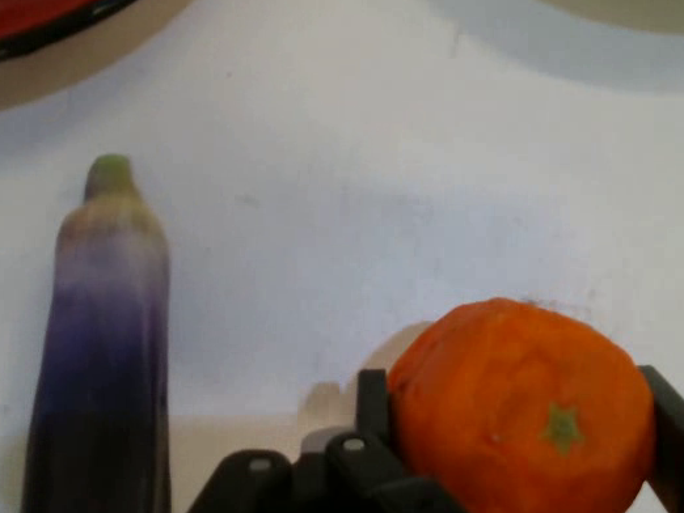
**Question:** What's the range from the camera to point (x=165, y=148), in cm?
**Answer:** approximately 24.8 cm

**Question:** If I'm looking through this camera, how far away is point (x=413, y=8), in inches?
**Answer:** approximately 10.3 in

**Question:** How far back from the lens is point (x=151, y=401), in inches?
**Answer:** approximately 8.1 in

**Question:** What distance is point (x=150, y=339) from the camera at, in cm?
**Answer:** approximately 21.2 cm

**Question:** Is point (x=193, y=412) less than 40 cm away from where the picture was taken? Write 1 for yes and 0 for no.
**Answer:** 1

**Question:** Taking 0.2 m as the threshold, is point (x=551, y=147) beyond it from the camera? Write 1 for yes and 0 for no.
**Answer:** 1

